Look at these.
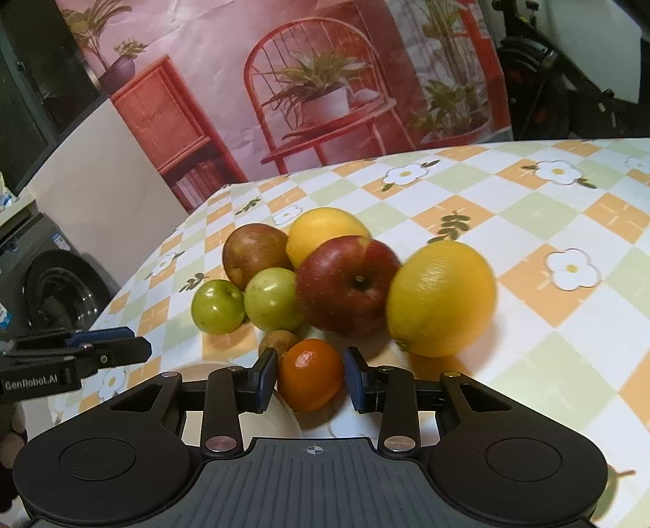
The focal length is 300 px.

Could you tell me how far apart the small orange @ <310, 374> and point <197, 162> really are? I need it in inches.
32.3 inches
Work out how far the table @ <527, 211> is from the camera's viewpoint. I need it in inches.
7.8 inches
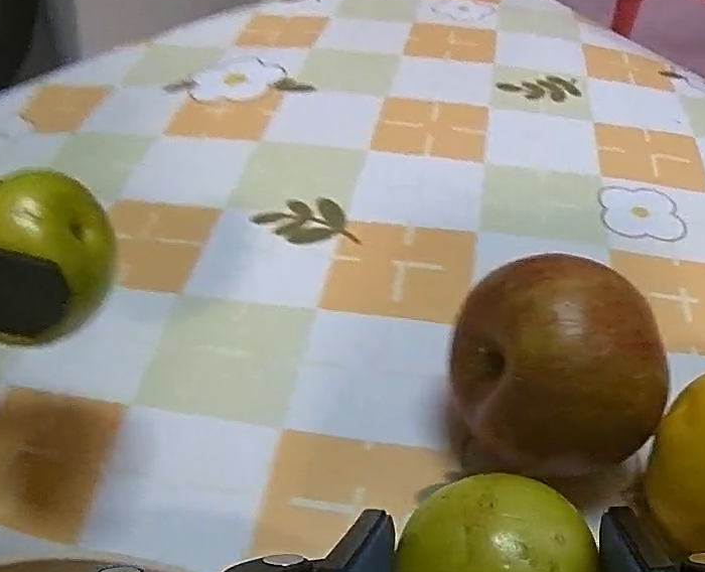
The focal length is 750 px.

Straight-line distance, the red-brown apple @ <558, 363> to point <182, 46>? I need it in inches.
14.5 inches
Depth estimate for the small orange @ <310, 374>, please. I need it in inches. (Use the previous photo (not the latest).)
5.2 inches
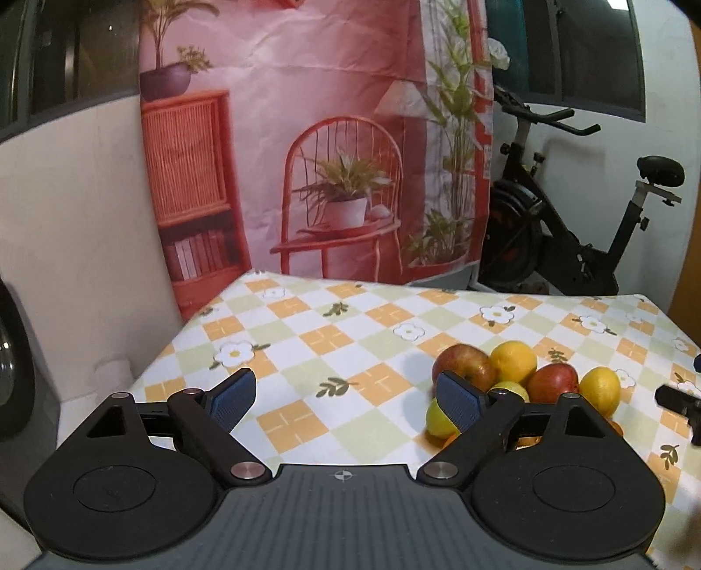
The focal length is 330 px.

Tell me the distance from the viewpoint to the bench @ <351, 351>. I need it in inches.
16.4 inches
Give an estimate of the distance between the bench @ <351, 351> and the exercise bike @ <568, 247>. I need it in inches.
42.7 inches
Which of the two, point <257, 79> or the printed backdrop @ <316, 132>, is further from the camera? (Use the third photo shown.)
the printed backdrop @ <316, 132>
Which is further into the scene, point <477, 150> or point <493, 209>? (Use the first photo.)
point <477, 150>
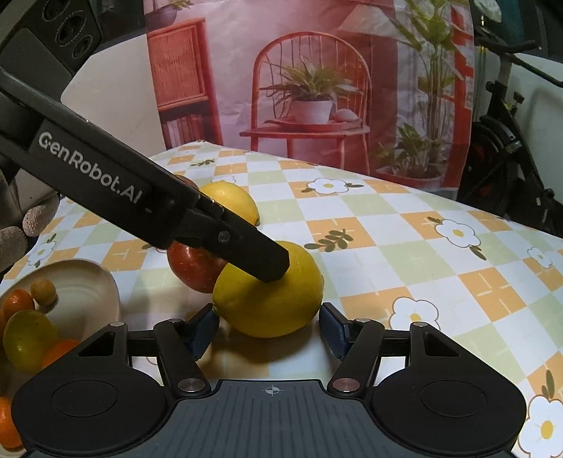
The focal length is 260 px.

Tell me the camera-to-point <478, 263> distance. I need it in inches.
7.5 inches
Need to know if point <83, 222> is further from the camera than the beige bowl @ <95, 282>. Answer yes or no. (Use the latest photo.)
yes
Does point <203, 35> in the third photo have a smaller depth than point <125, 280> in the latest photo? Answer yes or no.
no
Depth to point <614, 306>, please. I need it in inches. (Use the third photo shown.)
18.8 inches
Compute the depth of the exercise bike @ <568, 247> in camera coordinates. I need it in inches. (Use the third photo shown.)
40.9 inches
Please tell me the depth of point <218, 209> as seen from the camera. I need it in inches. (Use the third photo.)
29.2 inches
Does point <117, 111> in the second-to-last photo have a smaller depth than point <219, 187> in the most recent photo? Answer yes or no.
no
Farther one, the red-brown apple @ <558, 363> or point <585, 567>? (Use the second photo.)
the red-brown apple @ <558, 363>
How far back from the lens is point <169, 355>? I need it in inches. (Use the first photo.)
10.7 inches
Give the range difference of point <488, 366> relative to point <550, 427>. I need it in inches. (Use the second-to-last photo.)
9.3 inches
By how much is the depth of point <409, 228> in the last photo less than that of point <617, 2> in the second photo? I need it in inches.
20.1 inches
